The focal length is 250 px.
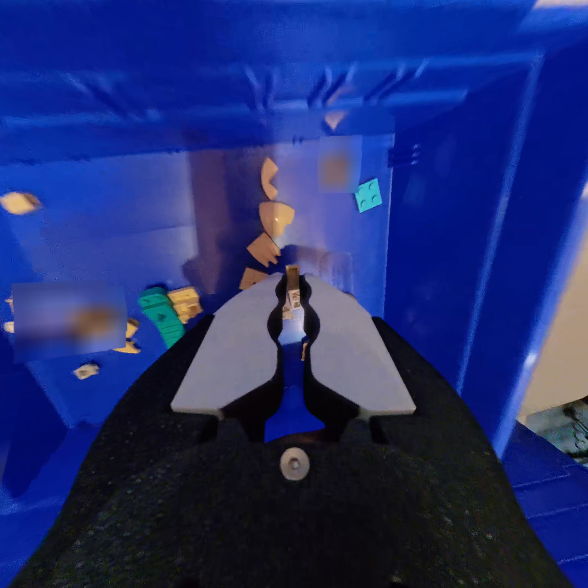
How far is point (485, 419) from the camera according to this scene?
12.9 cm

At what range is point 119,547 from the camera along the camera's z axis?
3.9 centimetres

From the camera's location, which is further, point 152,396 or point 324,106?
point 324,106

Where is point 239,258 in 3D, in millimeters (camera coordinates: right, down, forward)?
(-36, -24, 166)

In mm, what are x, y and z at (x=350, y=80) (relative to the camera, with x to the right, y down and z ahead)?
(19, -71, 82)

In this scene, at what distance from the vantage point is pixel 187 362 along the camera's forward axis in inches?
2.97

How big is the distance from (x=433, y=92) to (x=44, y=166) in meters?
0.190

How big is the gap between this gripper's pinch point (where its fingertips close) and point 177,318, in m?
0.088

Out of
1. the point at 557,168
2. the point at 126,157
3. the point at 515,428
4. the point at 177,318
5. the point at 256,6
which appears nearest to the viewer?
the point at 256,6

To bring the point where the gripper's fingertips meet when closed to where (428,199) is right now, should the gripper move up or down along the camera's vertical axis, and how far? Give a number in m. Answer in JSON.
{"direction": "up", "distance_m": 0.043}

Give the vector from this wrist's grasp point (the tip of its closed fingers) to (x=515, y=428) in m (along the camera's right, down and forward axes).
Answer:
(0.314, 0.201, 0.206)

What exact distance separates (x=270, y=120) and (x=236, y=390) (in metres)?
0.112

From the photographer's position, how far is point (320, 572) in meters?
0.038

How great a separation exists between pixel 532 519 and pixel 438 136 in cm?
37.6

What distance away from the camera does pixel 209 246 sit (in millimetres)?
160

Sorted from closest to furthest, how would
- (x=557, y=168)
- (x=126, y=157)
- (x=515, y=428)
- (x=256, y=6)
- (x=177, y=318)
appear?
(x=256, y=6) → (x=557, y=168) → (x=126, y=157) → (x=177, y=318) → (x=515, y=428)

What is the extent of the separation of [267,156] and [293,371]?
0.162 meters

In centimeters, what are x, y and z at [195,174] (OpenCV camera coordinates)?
(-5.7, -6.9, 14.3)

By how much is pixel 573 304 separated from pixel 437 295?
0.211m

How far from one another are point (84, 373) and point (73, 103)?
0.171 metres

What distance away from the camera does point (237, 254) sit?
165mm

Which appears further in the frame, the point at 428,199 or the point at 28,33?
the point at 428,199

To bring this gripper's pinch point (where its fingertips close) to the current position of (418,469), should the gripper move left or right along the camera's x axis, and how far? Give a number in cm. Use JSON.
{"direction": "right", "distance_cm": 2.5}

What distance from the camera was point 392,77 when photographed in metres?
0.083

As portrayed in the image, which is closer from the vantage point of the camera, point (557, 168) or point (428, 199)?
point (557, 168)

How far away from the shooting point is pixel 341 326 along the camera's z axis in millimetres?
91

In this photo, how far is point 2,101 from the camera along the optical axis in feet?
0.235
